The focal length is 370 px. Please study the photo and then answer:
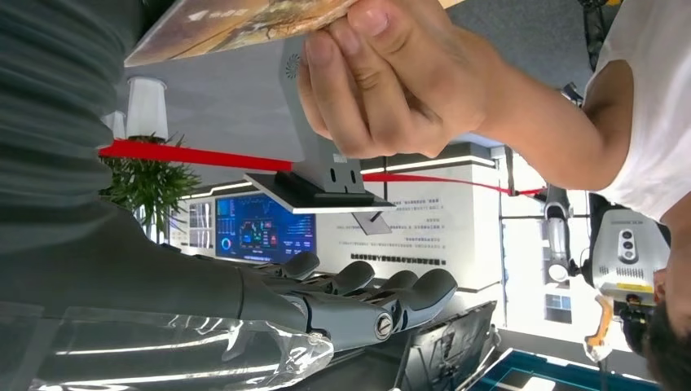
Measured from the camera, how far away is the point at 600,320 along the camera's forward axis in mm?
1531

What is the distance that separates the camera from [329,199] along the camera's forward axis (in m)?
1.219

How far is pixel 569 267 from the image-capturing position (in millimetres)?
1578
